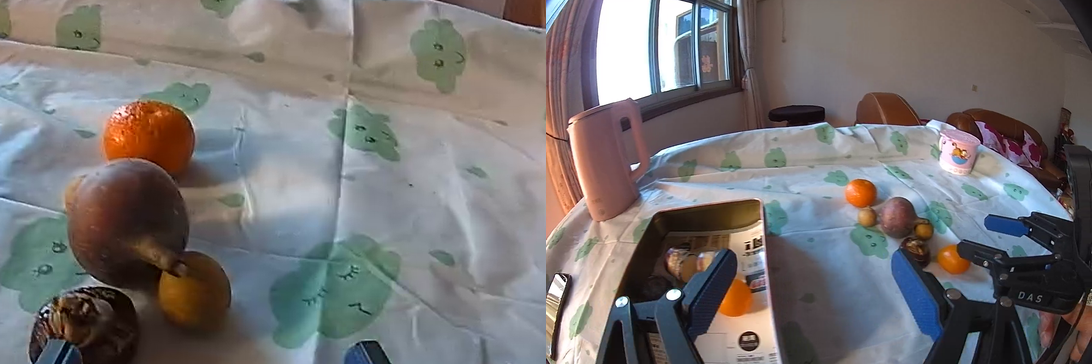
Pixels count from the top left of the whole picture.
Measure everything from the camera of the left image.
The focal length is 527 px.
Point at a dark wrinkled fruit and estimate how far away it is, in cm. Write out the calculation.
Position in the image: (84, 330)
Edge pixels: (42, 307), (134, 356)
Span in pixels = sqrt((134 - 42)**2 + (356 - 307)**2) = 104 px
Real span ~ 3.5 cm
Depth = focal length * real span / span in pixels = 527 * 3.5 / 104 = 17.7 cm
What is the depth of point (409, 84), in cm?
35.0
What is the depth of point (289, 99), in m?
0.349
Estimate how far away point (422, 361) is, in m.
0.177
